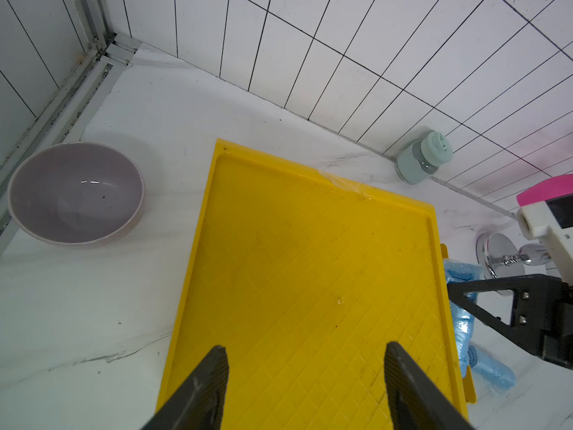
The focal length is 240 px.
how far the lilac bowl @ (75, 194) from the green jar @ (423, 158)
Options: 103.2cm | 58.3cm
58.3cm
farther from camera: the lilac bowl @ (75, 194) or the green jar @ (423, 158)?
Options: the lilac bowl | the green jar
the green jar
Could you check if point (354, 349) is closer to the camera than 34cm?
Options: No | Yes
Yes
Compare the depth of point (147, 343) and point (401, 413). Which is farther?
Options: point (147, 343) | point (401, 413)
point (147, 343)
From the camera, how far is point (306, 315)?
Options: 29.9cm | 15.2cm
15.2cm
